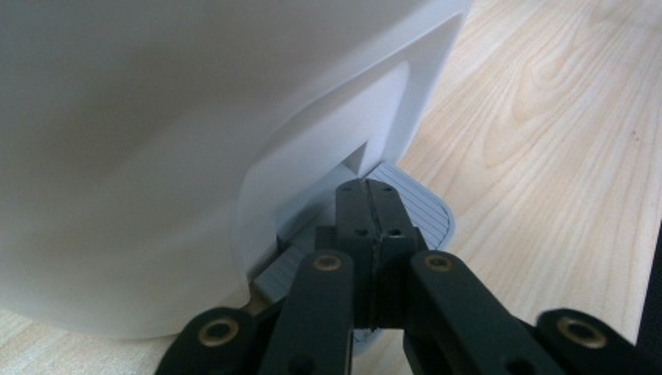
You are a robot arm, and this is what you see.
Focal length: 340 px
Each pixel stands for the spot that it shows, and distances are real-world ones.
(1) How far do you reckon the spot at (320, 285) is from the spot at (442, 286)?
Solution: ~2.3 cm
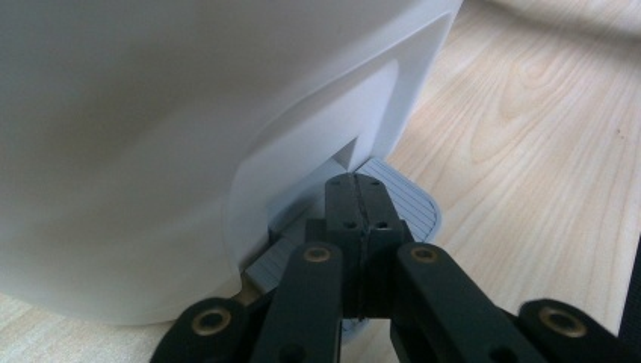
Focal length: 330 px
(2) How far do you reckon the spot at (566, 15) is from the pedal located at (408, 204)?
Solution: ~27.5 cm
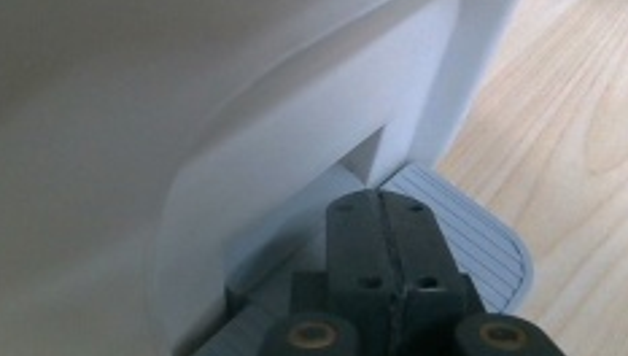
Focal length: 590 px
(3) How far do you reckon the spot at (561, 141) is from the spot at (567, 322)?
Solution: ~6.4 cm
